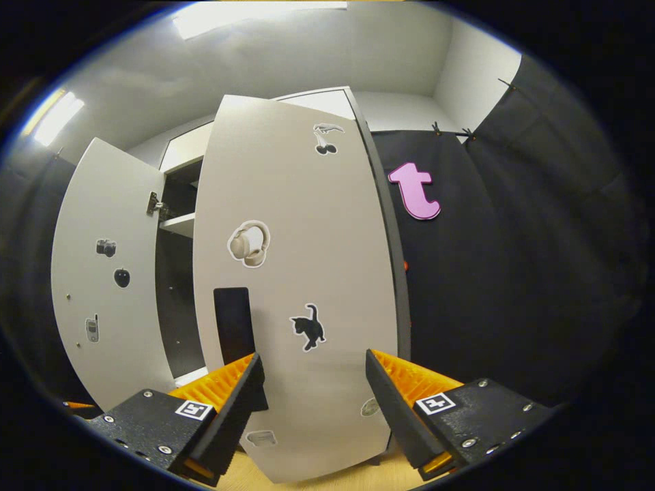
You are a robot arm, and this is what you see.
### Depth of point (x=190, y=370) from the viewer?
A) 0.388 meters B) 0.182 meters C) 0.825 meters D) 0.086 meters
A

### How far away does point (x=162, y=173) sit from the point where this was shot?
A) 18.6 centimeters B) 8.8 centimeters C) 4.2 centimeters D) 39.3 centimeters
D

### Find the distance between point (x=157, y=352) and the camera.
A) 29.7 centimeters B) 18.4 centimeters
A

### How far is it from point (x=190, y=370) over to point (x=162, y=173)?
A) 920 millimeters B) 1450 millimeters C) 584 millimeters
C

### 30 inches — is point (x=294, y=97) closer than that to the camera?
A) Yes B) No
A

